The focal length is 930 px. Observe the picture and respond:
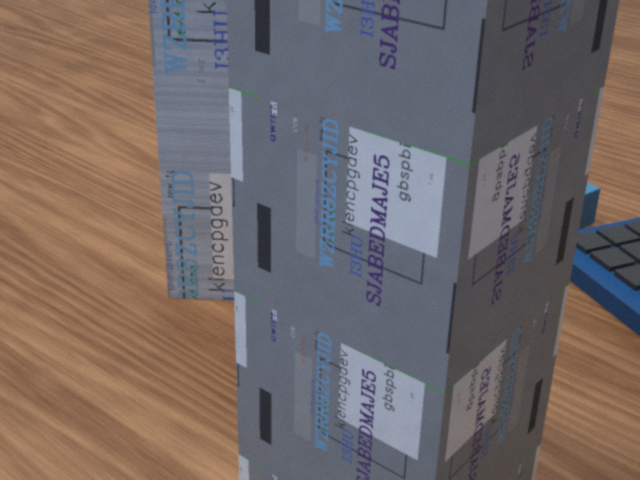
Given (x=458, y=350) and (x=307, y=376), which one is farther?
(x=307, y=376)

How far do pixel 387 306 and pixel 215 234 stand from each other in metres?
0.211

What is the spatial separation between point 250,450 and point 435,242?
0.119 metres

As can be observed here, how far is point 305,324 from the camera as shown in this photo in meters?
0.265

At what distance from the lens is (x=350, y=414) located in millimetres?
267

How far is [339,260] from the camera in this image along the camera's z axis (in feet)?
0.809

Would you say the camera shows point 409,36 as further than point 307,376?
No

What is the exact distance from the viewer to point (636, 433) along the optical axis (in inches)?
14.91

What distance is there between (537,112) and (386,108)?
0.128 feet

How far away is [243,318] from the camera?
0.927ft

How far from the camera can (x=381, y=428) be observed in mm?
260

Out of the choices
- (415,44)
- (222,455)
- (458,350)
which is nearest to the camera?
(415,44)

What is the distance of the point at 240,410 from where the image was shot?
0.989 ft

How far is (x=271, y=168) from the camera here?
25.0cm

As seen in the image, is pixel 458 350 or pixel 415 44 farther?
pixel 458 350

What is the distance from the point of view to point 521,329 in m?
0.268

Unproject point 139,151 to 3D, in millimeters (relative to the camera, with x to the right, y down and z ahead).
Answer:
(-120, -59, 617)

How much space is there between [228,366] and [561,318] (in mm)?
169

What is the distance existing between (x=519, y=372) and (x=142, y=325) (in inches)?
8.45

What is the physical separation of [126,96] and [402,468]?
19.98 inches

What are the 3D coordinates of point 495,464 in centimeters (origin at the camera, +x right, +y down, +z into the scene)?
(5.5, 7.0, 28.9)

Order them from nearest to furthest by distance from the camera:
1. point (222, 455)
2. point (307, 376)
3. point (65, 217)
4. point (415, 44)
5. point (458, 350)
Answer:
point (415, 44)
point (458, 350)
point (307, 376)
point (222, 455)
point (65, 217)

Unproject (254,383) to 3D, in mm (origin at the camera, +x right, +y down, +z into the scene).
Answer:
(-21, 45, 291)
